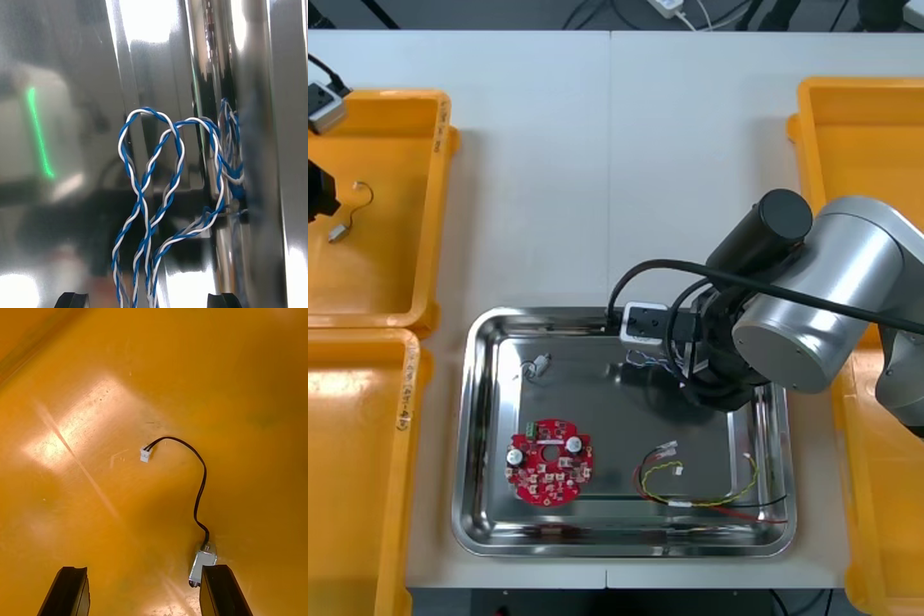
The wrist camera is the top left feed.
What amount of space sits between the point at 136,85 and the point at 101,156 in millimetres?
33

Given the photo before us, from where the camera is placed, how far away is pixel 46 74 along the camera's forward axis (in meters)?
0.11

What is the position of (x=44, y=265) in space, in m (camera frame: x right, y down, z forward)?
(-0.052, 0.053, 0.118)

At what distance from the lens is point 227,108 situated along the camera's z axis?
10.7cm

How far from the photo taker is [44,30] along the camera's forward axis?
0.11 meters

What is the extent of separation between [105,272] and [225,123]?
8.6cm

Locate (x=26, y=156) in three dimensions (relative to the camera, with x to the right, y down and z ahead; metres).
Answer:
(-0.055, 0.001, 0.112)

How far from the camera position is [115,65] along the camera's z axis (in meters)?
0.11

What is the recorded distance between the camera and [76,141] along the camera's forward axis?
0.11 meters

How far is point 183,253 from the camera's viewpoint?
0.12 m

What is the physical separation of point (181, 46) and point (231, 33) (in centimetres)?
2.0

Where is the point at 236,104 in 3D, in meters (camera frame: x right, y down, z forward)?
(0.032, -0.019, 0.104)

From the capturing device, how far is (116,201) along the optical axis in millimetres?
115

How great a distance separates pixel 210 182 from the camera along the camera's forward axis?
0.374 ft

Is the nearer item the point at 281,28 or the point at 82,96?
the point at 281,28

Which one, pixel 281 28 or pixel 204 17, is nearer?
pixel 281 28

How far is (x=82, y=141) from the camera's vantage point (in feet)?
0.37

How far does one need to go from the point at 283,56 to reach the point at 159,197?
0.07 metres

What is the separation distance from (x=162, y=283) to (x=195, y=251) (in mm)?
23

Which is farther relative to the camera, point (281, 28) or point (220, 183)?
point (220, 183)
